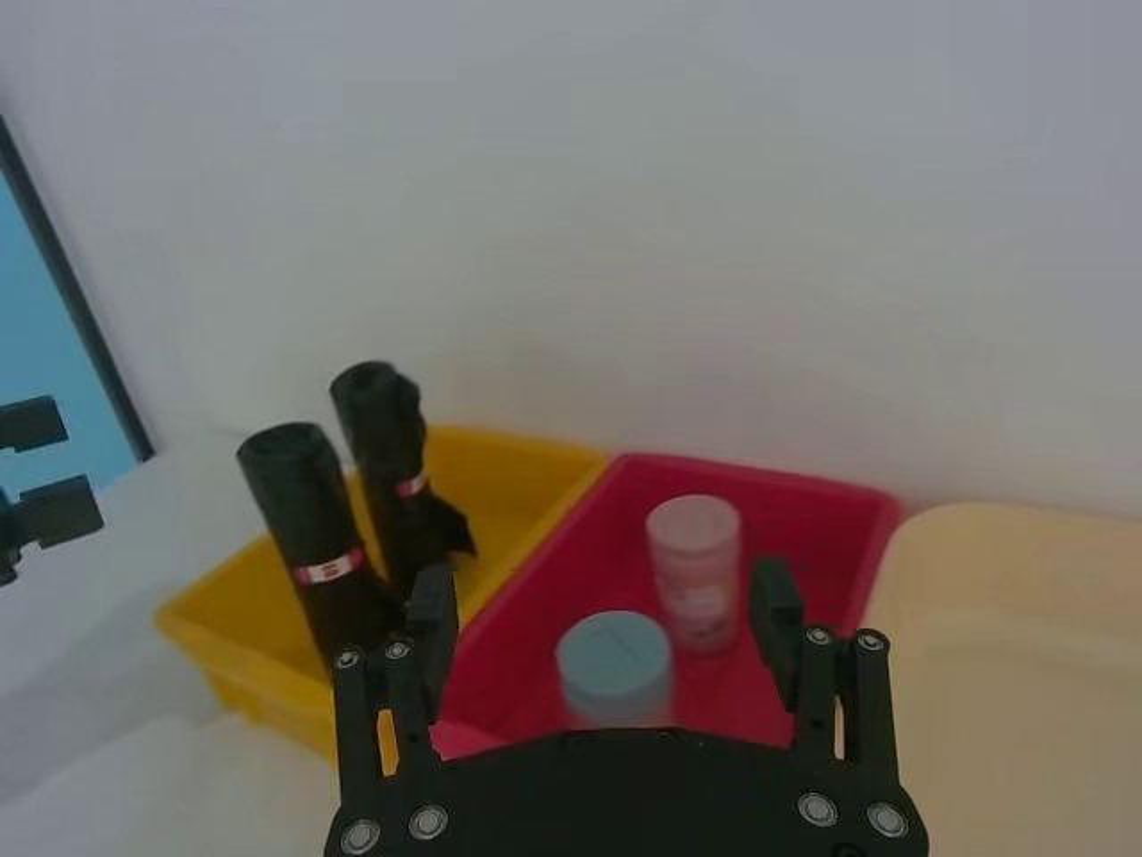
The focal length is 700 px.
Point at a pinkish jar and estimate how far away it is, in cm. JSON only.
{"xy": [695, 568], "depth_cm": 37.0}
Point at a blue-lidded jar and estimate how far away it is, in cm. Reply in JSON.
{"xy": [611, 659], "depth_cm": 30.4}
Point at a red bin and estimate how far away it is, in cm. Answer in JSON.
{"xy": [839, 509], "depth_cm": 41.5}
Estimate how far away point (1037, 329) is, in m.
0.34
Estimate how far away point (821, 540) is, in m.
0.43
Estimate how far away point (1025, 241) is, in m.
0.33
